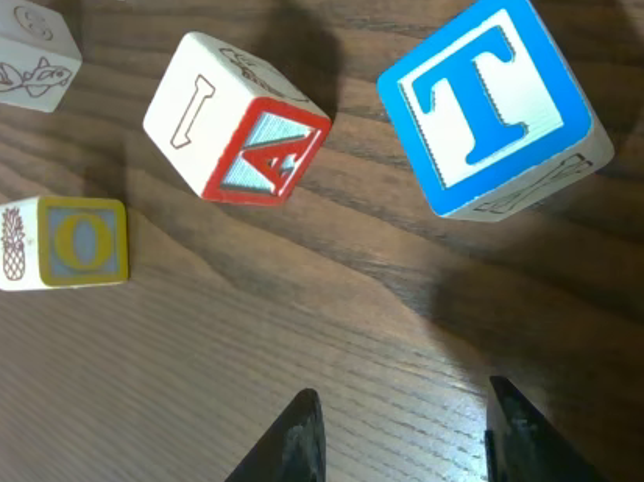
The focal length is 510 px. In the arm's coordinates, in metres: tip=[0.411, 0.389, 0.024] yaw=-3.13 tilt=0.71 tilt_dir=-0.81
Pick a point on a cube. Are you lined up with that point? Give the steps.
Cube: pixel (499, 131)
Spot straight below the gripper: (450, 398)
Offset right in the image ≈ 0.024 m
Offset up in the image ≈ 0.052 m
Image right, in the arm's axes = (cos(yaw), sin(yaw)) = (cos(-3.13), sin(-3.13)) = (-1.000, -0.012)
Image up, in the arm's axes = (-sin(yaw), cos(yaw)) = (0.012, -1.000)
Move = offset right × image right + offset up × image up = 0.024 × (-1.000, -0.012) + 0.052 × (0.012, -1.000) = (-0.023, -0.052) m
Target = tip + move = (0.411, 0.389) + (-0.023, -0.052) = (0.388, 0.337) m
Length of the move = √((-0.023)² + (-0.052)²) = 0.057 m
Lined up (within 0.02 m)? 0.057 ≥ 0.02, so no
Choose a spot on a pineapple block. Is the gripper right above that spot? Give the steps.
Pineapple block: pixel (60, 236)
Spot straight below the gripper: (450, 398)
Offset right in the image ≈ -0.125 m
Offset up in the image ≈ 0.041 m
Image right, in the arm's axes = (cos(yaw), sin(yaw)) = (cos(-3.13), sin(-3.13)) = (-1.000, -0.012)
Image up, in the arm's axes = (-sin(yaw), cos(yaw)) = (0.012, -1.000)
Move = offset right × image right + offset up × image up = -0.125 × (-1.000, -0.012) + 0.041 × (0.012, -1.000) = (0.125, -0.040) m
Target = tip + move = (0.411, 0.389) + (0.125, -0.040) = (0.536, 0.349) m
Length of the move = √(0.125² + (-0.040)²) = 0.131 m
Lined up (within 0.02 m)? 0.131 ≥ 0.02, so no
